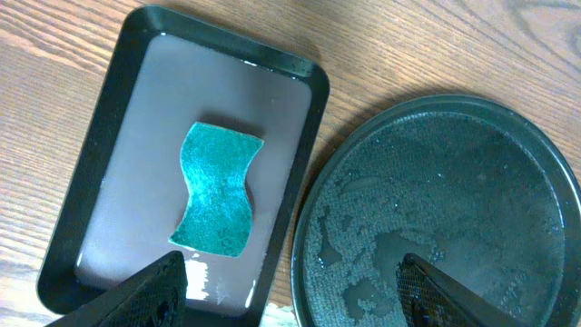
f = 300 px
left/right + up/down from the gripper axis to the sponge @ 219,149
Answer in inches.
Aligning the claw with the sponge @ 219,149 in the gripper's frame takes 2.6 inches left and 1.4 inches down.
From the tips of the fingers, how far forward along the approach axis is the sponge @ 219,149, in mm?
177 millimetres in the pointing direction.
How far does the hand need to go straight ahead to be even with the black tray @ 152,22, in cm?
22.9 centimetres or so.
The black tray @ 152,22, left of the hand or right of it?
For the black tray @ 152,22, it's left.
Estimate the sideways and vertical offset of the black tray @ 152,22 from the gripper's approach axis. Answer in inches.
Move the gripper 5.1 inches left and 2.8 inches up.
